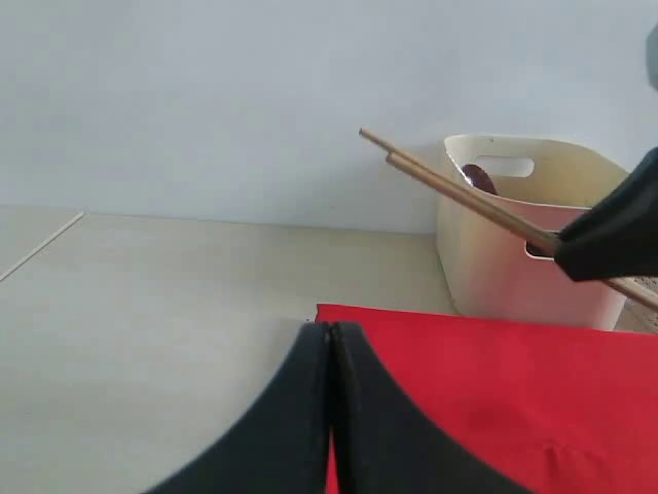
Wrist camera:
In camera coordinates, the pale table seen at (155, 310) has a depth of 50.3 cm.
The point at (159, 145) lies at roughly 65.3 cm from the camera.
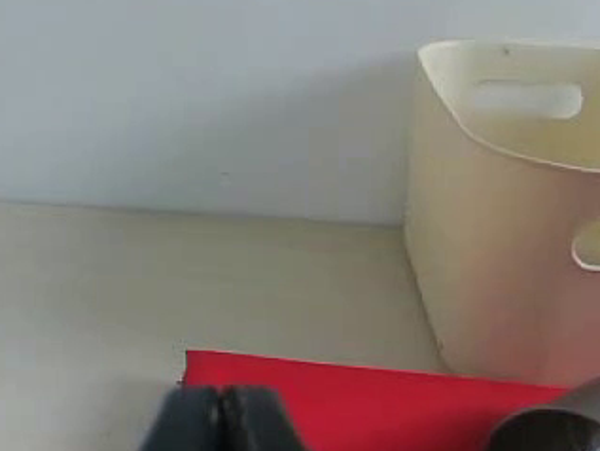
In camera coordinates, the point at (99, 366) has a depth of 50.0 cm.
The cream bin seen at (597, 211) lies at roughly 44.2 cm from the camera.
